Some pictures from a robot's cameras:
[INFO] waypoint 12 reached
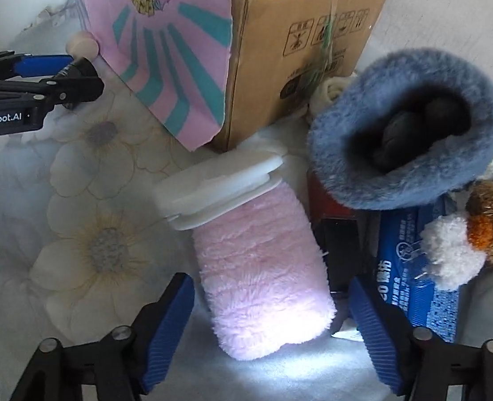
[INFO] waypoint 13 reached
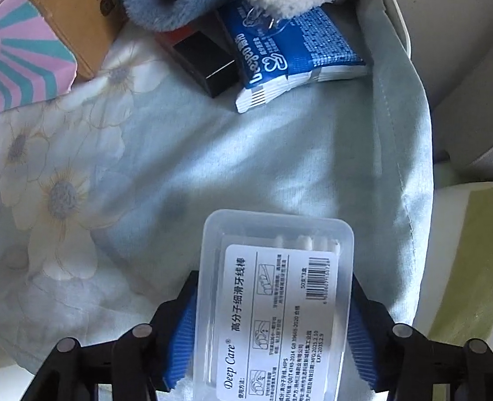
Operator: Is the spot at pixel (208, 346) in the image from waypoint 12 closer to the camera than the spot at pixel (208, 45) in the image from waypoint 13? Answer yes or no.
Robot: Yes.
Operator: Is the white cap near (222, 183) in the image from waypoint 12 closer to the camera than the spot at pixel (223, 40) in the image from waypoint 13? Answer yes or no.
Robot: Yes.
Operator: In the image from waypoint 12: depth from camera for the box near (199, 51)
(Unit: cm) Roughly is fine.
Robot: About 12cm.
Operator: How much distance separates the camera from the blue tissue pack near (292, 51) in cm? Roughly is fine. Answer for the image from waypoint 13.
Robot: About 12cm.
